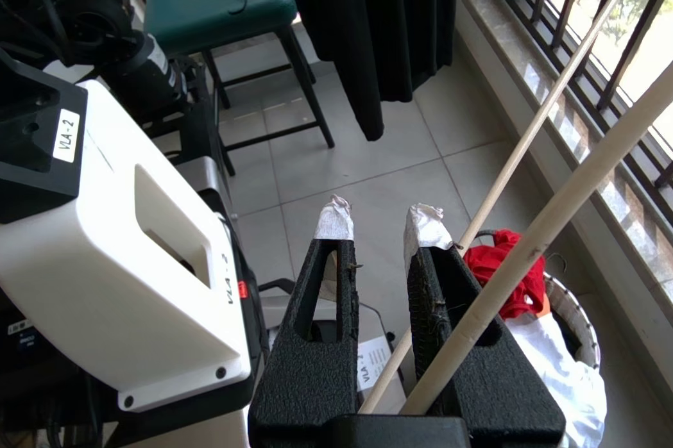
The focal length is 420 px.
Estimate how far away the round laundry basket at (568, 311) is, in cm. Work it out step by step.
True size: about 20.0 cm
Opposite edges: (551, 275), (597, 371)
Apparent size = sqrt((597 - 551)^2 + (371 - 275)^2) = 106 px
Distance from the camera = focal length * true size / apparent size = 420 * 20.0 / 106 = 79.2 cm
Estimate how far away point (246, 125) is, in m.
1.76
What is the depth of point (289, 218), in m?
1.50
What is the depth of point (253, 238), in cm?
149.1
